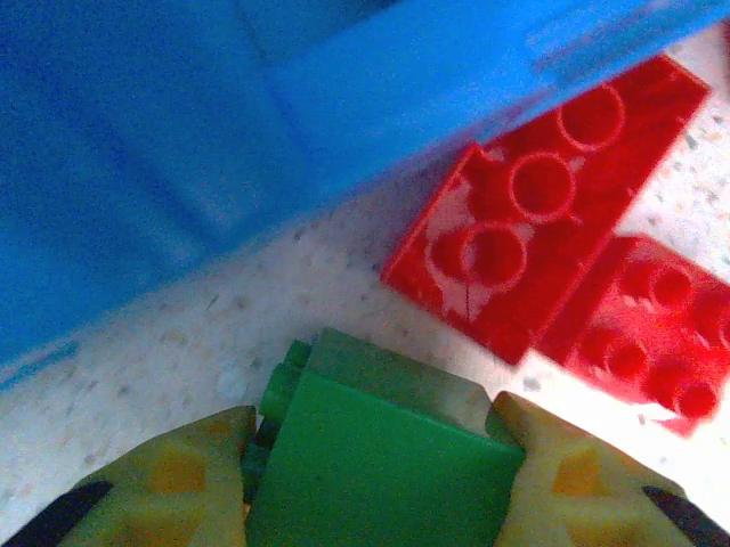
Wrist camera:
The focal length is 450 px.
less depth (the held green brick at column 388, row 445 vs the point at column 245, row 300) = held green brick at column 388, row 445
less depth (the point at column 264, row 293 vs the point at column 645, row 524) = point at column 645, row 524
less depth (the point at column 622, row 267 vs the point at column 724, row 400) = point at column 622, row 267
the point at column 128, row 373 range from camera (meters) = 0.106
the point at column 435, row 380 distance to camera (meters) = 0.093
